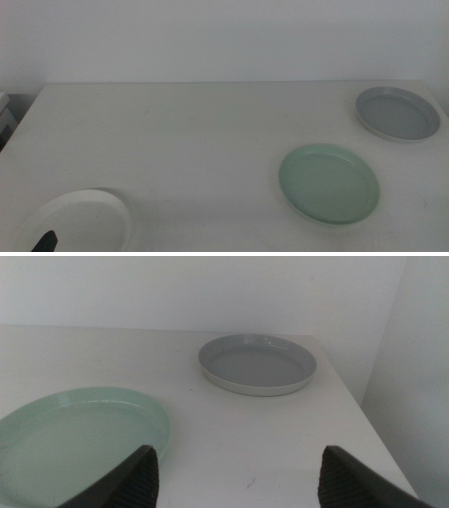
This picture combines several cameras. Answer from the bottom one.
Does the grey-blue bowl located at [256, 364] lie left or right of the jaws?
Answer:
Right.
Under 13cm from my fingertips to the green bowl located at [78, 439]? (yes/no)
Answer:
No
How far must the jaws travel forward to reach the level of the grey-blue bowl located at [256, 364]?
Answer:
It's 40cm.
